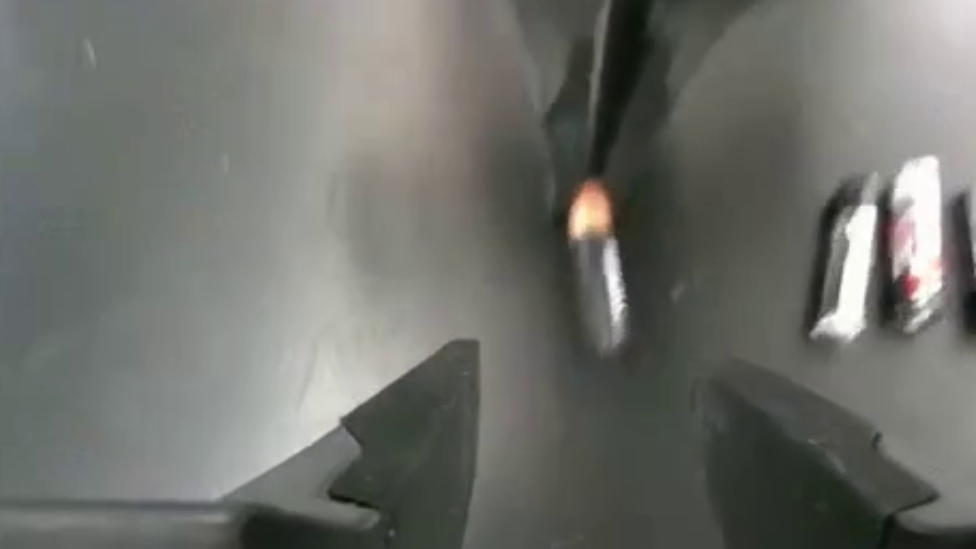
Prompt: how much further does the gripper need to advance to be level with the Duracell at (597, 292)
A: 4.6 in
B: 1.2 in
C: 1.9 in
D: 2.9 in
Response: D

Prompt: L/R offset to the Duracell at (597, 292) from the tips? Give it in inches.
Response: Right by 0.4 in

